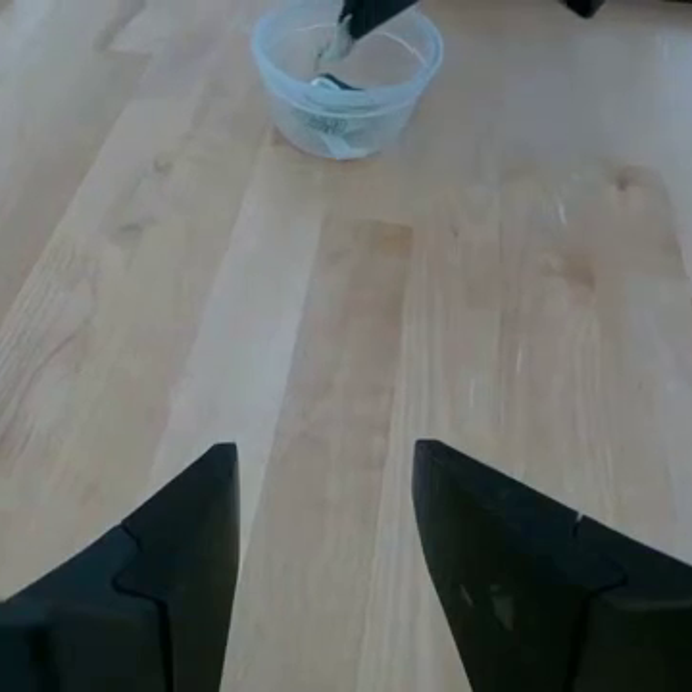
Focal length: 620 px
### For the fingertips to meet the round cup at (343, 102), what sideways, vertical and forward/back shift is required (cm)?
Right 3.0 centimetres; up 6.8 centimetres; forward 25.8 centimetres

